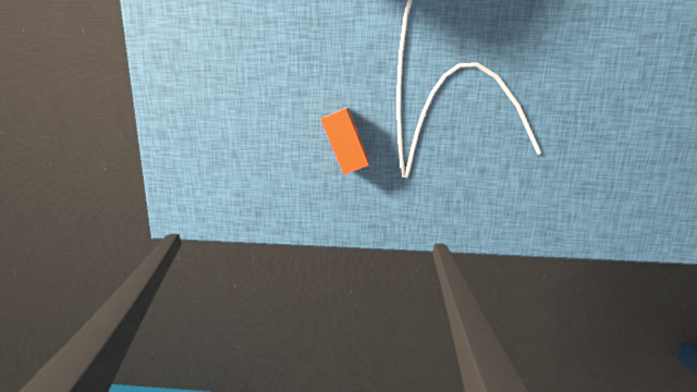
The camera sees the spot at <80, 295> at a depth of 1369 mm.
Behind the spot at <667, 17>, at a greater camera distance, sits the spot at <37, 12>, by 831 mm.
Ranking the spot at <60, 98> and the spot at <282, 132> by depth, the farther comes out as the spot at <60, 98>.
Looking through the camera, the block seen at <345, 141> is about 297 mm away.
The segment joining the block seen at <345, 141> and the spot at <60, 98> has a length of 1273 mm.
